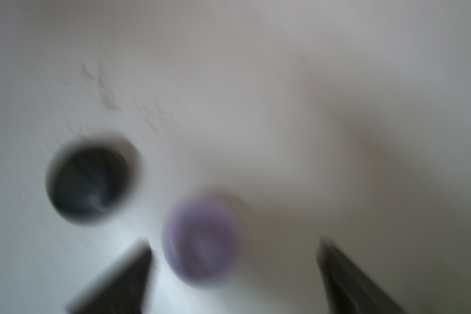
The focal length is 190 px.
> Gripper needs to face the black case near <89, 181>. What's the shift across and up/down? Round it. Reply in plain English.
9 cm to the left and 1 cm up to line up with the black case near <89, 181>.
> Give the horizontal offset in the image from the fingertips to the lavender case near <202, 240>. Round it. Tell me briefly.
2 cm to the left.
